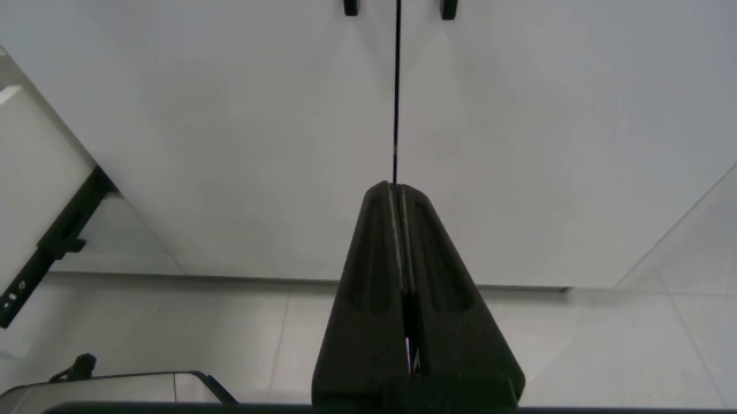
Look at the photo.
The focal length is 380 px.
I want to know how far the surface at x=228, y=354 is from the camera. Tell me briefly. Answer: That's 70.9 centimeters.
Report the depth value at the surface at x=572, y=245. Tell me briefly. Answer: Approximately 56.1 centimeters.
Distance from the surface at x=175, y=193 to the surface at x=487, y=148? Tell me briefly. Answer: About 42.5 centimeters, straight-line.
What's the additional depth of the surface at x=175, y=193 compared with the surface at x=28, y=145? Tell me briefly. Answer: 9.8 centimeters.
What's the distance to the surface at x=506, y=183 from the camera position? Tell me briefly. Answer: About 47.0 centimeters from the camera.
